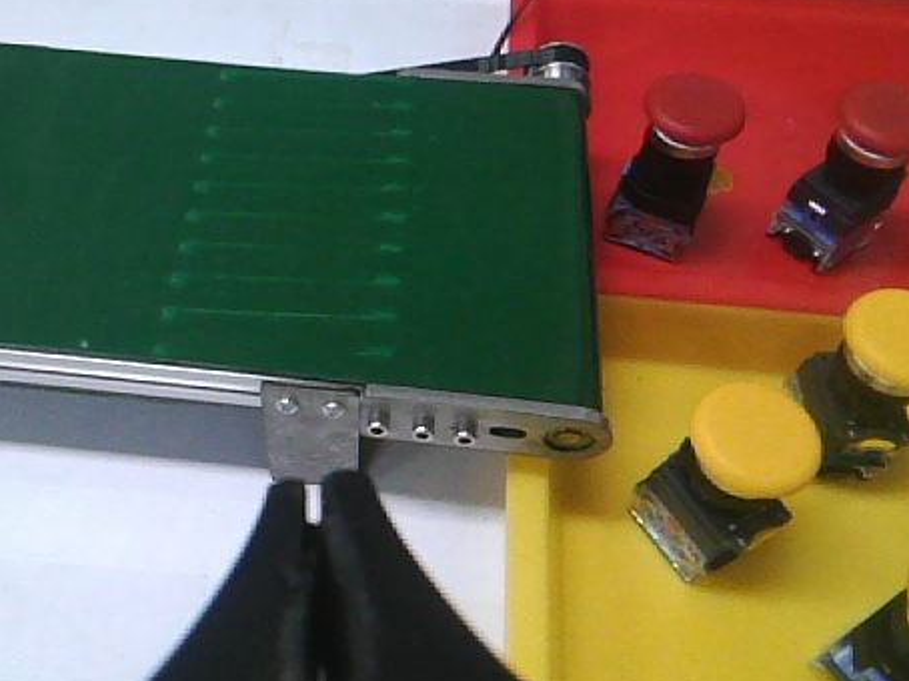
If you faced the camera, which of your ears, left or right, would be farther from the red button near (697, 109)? Right
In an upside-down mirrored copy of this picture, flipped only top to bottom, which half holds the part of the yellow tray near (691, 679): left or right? Right
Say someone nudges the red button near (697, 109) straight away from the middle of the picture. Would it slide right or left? Right
